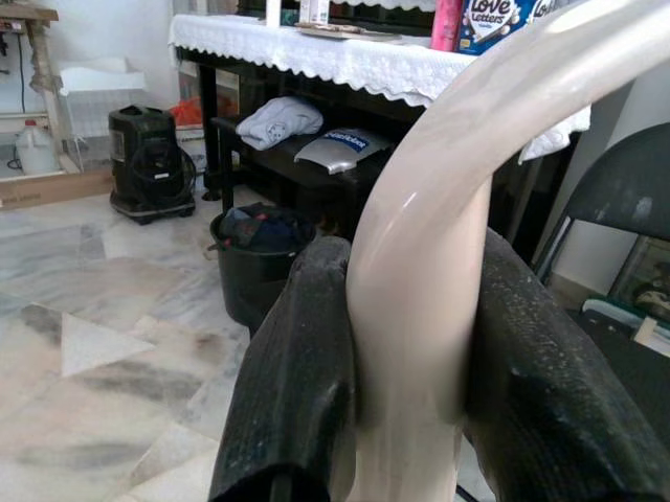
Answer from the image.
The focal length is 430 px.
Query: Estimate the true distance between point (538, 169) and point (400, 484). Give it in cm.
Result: approximately 92.8 centimeters
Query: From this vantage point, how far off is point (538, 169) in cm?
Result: approximately 88.4 centimeters
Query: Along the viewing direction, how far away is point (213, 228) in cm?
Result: approximately 108.3 centimeters
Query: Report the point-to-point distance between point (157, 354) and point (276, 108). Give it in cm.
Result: approximately 75.1 centimeters
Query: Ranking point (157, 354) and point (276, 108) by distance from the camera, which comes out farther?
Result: point (276, 108)
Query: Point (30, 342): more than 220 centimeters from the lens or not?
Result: no
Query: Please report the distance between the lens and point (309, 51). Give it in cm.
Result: approximately 108.2 centimeters
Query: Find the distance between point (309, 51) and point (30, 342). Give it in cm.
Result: approximately 101.8 centimeters
